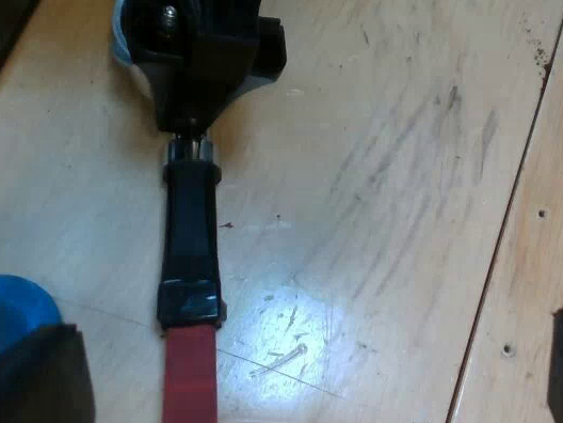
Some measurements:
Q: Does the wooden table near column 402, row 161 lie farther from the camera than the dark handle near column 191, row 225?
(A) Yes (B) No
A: A
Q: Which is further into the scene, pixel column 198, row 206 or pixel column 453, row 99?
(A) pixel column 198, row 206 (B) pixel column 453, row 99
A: B
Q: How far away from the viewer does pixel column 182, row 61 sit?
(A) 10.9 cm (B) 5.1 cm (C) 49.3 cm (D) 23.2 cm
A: D
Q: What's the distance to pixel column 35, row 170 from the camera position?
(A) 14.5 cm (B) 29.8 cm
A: B
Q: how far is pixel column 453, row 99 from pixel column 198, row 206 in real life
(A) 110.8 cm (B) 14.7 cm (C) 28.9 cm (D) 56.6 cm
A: B
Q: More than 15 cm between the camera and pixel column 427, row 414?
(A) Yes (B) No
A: A
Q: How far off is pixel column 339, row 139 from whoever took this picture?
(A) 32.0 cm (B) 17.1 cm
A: A
